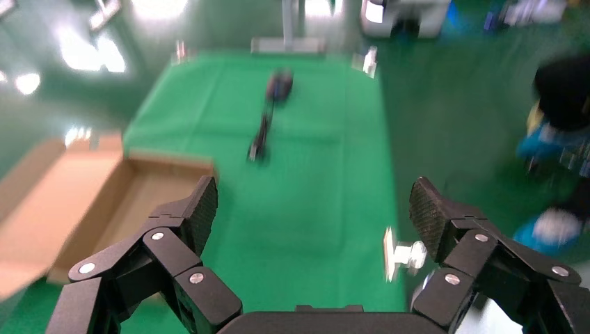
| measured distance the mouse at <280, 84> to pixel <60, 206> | 0.52 metres |
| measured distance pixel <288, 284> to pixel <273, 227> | 0.10 metres |
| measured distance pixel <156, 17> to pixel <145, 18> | 0.10 metres |
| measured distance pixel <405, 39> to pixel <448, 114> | 0.83 metres |
